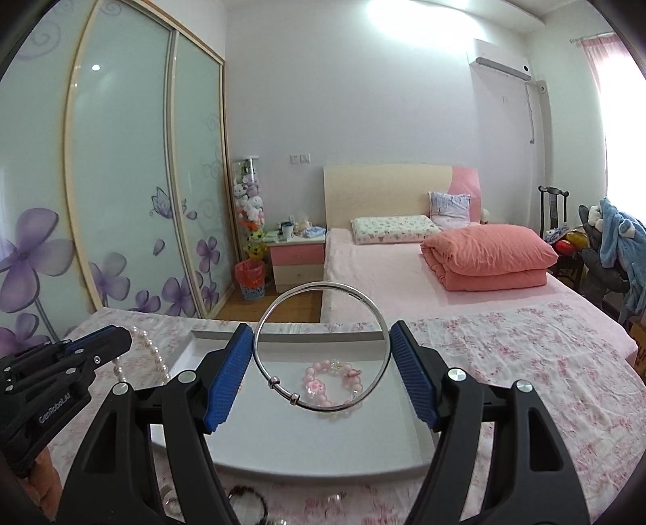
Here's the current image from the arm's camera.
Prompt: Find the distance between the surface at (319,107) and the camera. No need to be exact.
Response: 1.9 m.

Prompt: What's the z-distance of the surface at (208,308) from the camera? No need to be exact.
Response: 1.7 m.

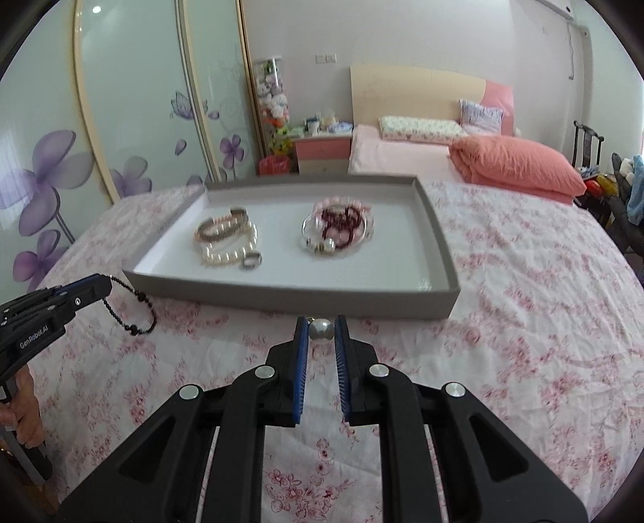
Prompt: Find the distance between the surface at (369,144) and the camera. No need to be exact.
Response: 1.5 m.

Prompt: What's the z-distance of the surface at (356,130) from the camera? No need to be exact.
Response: 1.8 m.

